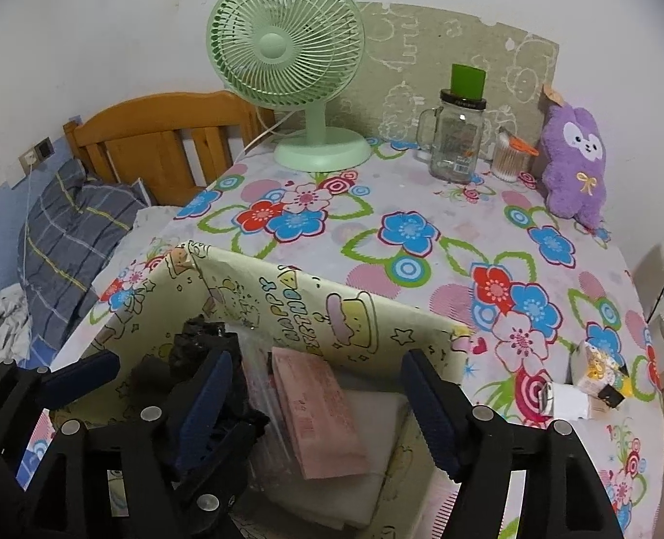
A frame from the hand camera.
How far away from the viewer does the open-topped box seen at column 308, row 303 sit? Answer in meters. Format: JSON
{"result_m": 0.176}
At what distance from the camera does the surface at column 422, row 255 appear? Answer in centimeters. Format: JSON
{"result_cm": 32.3}
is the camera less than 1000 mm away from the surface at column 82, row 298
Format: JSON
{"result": true}
